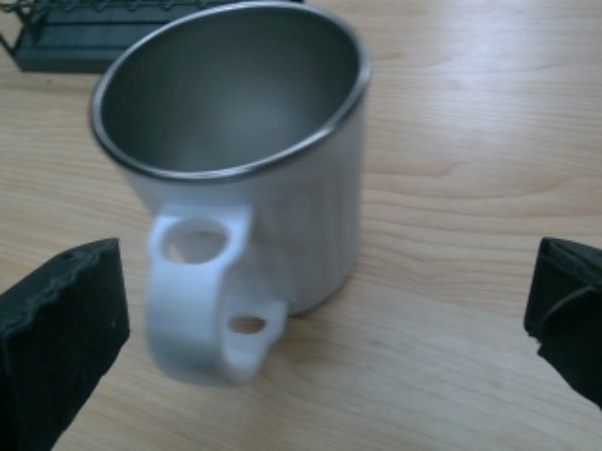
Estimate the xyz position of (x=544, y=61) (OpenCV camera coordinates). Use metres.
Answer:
(0.157, -0.106, 0.265)

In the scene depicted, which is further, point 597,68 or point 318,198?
point 597,68

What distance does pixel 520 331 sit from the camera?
170 millimetres

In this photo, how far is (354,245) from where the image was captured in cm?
18.3

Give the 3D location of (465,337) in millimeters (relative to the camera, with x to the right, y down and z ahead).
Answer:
(69, 47, 172)

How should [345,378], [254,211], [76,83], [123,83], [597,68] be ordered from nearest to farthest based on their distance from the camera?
[254,211] < [123,83] < [345,378] < [597,68] < [76,83]

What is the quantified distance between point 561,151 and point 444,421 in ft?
0.517

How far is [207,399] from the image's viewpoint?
0.169 metres

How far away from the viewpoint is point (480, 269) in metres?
0.188

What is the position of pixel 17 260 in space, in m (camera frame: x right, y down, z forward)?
(-0.159, 0.020, 0.224)

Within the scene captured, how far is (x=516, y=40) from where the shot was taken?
282mm

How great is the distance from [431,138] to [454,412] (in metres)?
0.148

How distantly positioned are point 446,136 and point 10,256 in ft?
0.847

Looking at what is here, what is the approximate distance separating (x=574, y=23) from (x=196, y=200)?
0.306 metres

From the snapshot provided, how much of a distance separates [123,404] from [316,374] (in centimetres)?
8.4

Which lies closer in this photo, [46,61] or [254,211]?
[254,211]

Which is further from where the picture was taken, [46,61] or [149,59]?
[46,61]

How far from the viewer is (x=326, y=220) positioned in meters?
0.144

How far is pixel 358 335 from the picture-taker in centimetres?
17.7

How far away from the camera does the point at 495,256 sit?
19.1cm

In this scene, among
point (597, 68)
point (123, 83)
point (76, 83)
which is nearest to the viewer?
point (123, 83)

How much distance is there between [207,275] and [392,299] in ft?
0.337

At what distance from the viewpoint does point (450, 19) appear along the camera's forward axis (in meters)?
0.305
